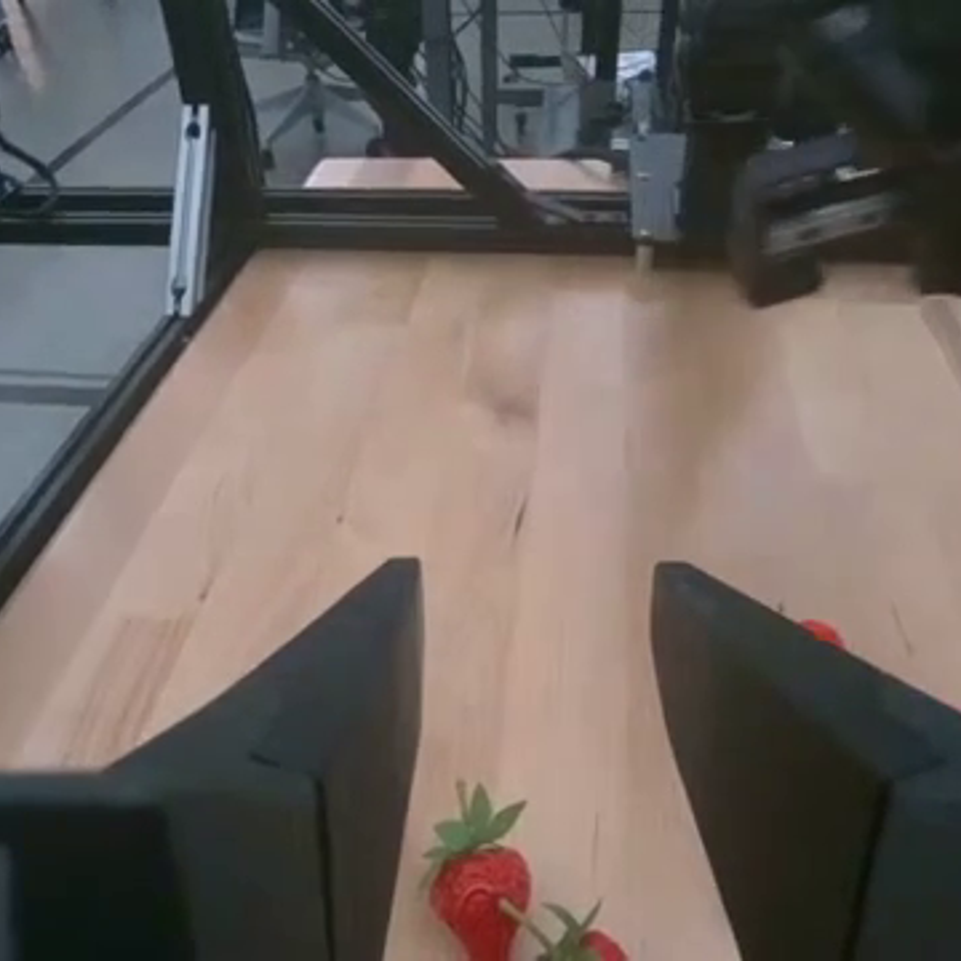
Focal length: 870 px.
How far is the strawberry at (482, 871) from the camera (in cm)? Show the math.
Actual size ≈ 3.2 cm
Endpoints: (431, 871), (529, 871)
Apparent size = 529 - 431 = 98 px
Distance = focal length * actual size / apparent size = 870 * 3.2 / 98 = 28.4 cm
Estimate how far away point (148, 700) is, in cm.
35.8
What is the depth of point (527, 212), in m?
0.65
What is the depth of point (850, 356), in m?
0.53
